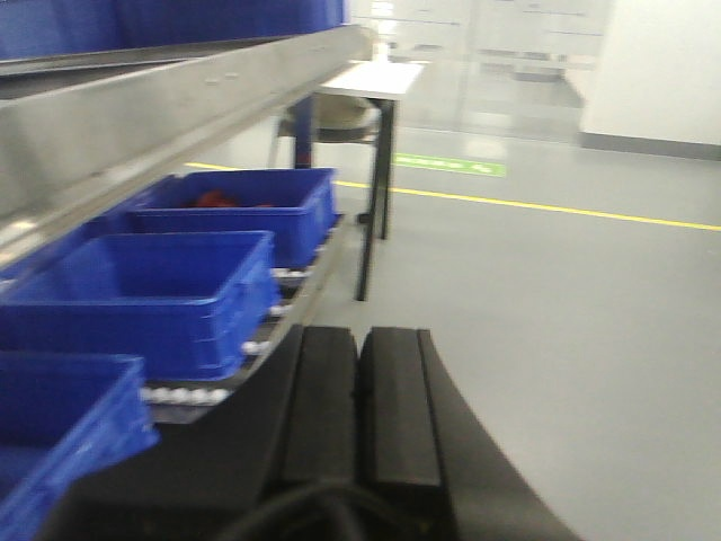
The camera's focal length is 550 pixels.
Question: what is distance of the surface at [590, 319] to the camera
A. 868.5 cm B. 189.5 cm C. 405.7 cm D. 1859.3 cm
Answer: B

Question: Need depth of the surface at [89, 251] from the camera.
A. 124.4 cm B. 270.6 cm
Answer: A

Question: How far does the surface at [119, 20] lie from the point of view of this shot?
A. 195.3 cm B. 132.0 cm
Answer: B

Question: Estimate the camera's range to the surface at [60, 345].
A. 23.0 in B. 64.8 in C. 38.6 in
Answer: C

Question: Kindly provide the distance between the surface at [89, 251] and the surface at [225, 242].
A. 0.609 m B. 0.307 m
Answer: B

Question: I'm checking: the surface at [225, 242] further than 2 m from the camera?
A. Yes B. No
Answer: B

